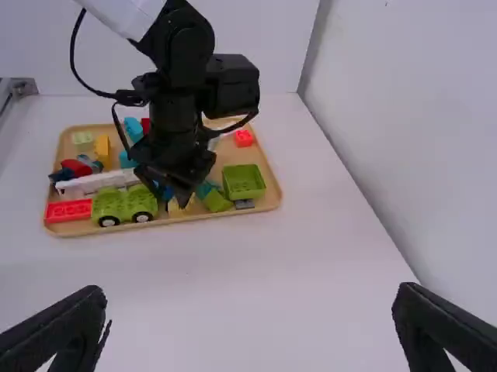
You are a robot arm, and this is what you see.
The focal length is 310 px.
Q1. How far is the fingertip position from the green block near (242, 180)? Use centimeters. Digits only.
A1. 42.8

